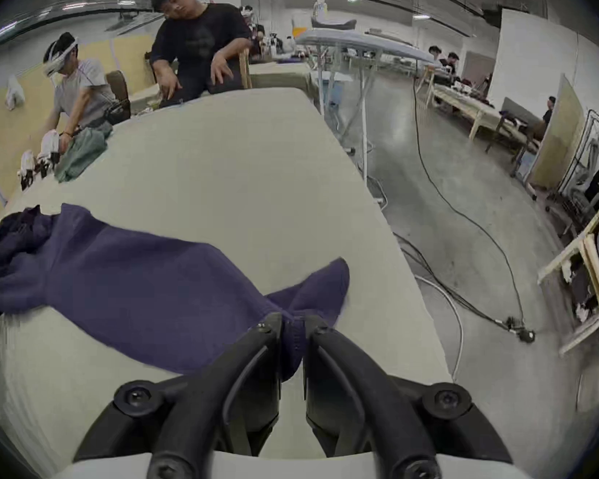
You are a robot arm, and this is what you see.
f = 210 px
How far is the spot at (455, 115) to the spot at (264, 193)? (in m)
Somewhere around 4.249 m.

Is it the spot at (455, 115) or the spot at (430, 217) that's closer to the camera?
Looks like the spot at (430, 217).

Work out how far the spot at (252, 118) is from the camera's viewpoint. (in m)
0.440 m or so.

depth of the spot at (433, 175)
(in m)
The camera is 1.196 m from the spot at (433, 175).

Which is farther from the spot the photo was taken from, the spot at (221, 230) or the spot at (318, 137)?
The spot at (318, 137) lies farther out.

